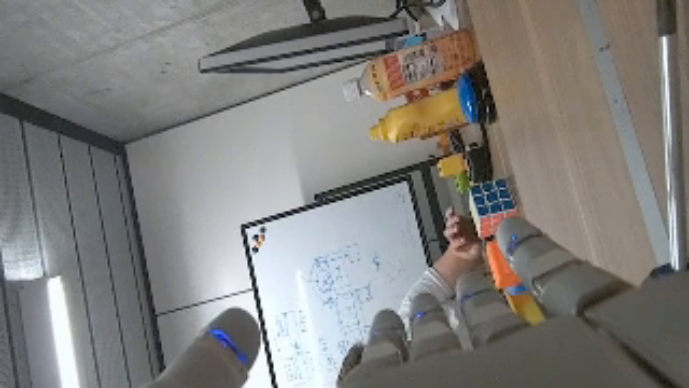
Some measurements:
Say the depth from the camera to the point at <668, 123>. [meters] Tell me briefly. About 0.19 meters.
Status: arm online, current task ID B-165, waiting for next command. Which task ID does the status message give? The task ID is B-165.
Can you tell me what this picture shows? A sideways view from a robot hand shows its grey fingers near a wooden table with bottles, a puzzle cube and other small items, with a person's hand reaching in and a whiteboard behind.
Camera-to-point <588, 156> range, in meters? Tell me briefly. Depth: 0.31 meters.
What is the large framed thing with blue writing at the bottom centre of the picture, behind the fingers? It is a whiteboard.
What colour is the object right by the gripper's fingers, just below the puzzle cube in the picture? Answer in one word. Orange
